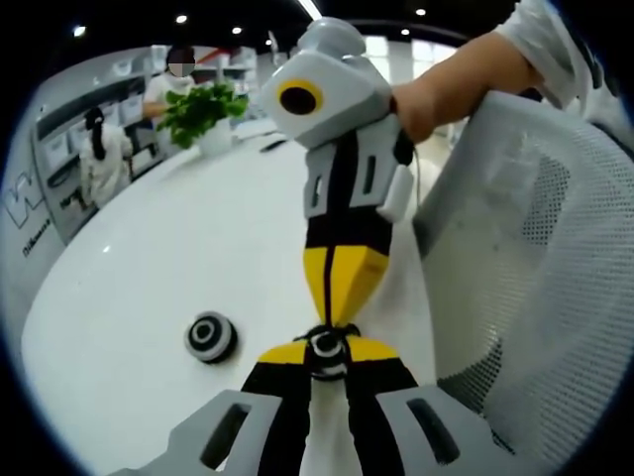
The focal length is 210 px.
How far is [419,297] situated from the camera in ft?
0.528

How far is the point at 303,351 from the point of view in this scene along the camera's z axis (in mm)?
94

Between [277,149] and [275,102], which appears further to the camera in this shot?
[277,149]

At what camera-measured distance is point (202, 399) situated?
103 mm

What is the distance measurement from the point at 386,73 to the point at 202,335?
17.742ft

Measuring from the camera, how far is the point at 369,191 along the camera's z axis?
0.371 ft

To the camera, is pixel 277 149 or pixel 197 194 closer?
pixel 197 194

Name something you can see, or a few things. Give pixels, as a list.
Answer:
- rubber ring [312, 347]

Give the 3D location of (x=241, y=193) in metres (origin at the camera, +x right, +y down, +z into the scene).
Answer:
(-0.145, -0.088, 0.345)

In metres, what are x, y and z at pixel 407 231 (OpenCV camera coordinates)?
(0.096, -0.014, 0.228)

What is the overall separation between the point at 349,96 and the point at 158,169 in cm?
117.4

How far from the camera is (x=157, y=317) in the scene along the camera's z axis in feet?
0.515

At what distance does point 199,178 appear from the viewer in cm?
46.9

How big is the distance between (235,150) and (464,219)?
0.739m

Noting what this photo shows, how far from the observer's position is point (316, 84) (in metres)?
0.093

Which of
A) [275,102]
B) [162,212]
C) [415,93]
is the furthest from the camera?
[162,212]

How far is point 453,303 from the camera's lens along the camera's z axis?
17.5 centimetres

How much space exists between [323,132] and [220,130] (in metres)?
0.702
